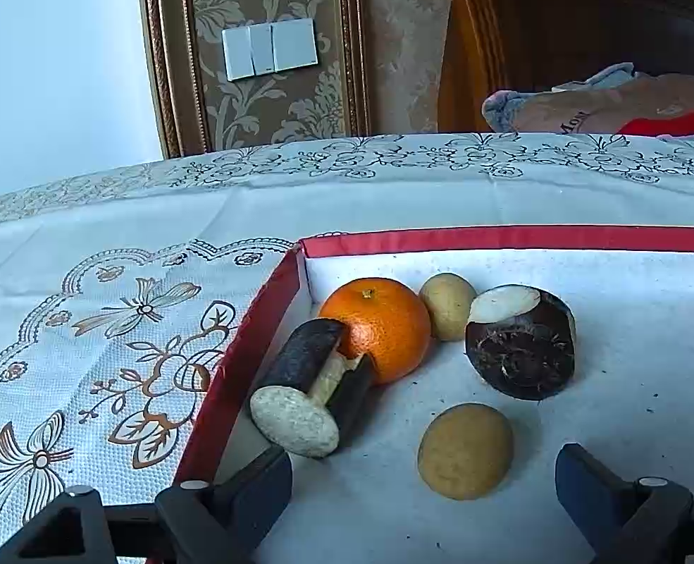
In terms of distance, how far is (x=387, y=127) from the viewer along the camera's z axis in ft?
3.65

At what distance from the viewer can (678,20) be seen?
163.6 centimetres

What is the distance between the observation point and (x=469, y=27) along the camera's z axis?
1.01 metres

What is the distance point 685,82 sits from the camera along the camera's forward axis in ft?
4.30

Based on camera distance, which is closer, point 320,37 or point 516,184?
point 516,184

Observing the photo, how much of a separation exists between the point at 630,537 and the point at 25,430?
0.24 m

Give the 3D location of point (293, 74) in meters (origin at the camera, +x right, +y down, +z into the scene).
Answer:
(-0.104, -0.371, 0.894)

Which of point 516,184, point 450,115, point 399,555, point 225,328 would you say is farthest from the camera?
point 450,115

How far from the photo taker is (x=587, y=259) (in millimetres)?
233

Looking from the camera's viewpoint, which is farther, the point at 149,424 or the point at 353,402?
the point at 149,424

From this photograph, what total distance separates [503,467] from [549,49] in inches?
50.08

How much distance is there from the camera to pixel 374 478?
6.37 inches

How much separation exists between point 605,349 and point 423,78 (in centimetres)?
105.0

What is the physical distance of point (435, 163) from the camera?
0.44m

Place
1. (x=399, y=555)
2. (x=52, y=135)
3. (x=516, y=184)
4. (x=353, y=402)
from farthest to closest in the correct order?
1. (x=52, y=135)
2. (x=516, y=184)
3. (x=353, y=402)
4. (x=399, y=555)

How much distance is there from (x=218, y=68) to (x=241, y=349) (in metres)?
0.75

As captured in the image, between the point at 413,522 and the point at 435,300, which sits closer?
the point at 413,522

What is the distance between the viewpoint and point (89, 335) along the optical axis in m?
0.26

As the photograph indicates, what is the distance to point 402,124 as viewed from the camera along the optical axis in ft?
3.73

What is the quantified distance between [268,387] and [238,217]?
237 millimetres

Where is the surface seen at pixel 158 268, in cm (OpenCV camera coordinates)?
(-12.1, -1.0, 32.4)

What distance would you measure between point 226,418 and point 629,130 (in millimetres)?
967

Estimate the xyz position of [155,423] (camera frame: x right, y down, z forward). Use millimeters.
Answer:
(-79, 55, 199)
